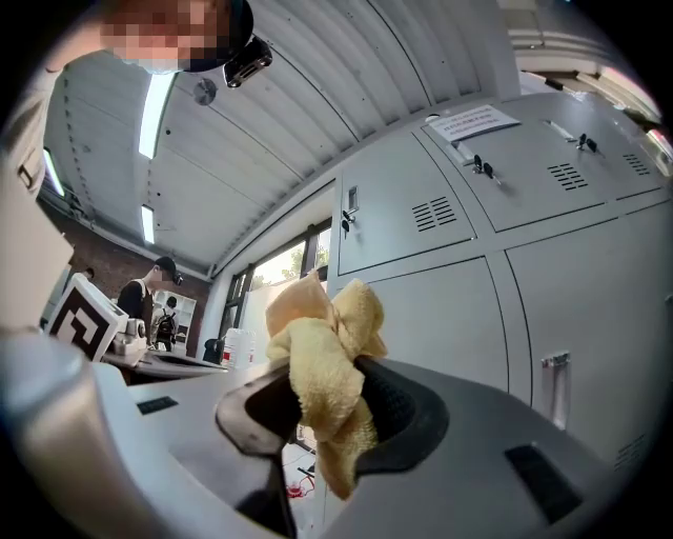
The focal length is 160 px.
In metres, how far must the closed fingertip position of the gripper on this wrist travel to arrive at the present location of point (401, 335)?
0.149

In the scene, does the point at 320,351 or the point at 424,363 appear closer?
the point at 320,351

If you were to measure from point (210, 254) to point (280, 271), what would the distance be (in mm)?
2147

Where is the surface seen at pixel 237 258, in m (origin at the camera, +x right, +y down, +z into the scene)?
(-1.774, -0.271, 2.577)

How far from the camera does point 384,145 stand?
1.354 ft

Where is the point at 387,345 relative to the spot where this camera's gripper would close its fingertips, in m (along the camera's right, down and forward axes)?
(0.083, 0.053, 0.110)

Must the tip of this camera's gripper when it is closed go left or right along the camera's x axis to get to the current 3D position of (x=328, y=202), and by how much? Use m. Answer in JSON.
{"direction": "left", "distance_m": 0.069}

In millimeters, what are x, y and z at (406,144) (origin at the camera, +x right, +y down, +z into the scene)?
(198, -362, 353)

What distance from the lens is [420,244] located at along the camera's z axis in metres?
0.243

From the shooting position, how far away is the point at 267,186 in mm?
1642

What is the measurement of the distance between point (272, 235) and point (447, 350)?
2177 mm

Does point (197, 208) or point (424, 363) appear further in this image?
point (197, 208)

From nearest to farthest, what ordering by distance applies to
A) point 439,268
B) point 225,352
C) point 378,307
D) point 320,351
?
1. point 320,351
2. point 378,307
3. point 439,268
4. point 225,352

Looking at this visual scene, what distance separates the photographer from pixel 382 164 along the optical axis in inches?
15.09

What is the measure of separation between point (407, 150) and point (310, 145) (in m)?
1.346

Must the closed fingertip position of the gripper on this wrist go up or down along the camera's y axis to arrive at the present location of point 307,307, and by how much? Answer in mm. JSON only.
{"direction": "up", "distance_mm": 29}

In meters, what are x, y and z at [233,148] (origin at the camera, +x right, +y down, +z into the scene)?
(-1.020, -1.245, 1.182)

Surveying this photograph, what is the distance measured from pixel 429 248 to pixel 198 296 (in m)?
4.503

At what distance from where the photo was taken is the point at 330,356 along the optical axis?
0.078 meters

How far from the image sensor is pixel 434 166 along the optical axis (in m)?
0.273

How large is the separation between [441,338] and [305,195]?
1.731 meters

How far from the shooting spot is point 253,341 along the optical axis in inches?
45.54

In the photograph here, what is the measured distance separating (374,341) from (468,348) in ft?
0.463

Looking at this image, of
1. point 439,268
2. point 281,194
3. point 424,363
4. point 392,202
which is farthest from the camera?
point 281,194

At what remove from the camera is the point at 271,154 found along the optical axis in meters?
1.299

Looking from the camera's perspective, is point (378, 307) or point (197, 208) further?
point (197, 208)

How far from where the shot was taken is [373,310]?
11.2cm
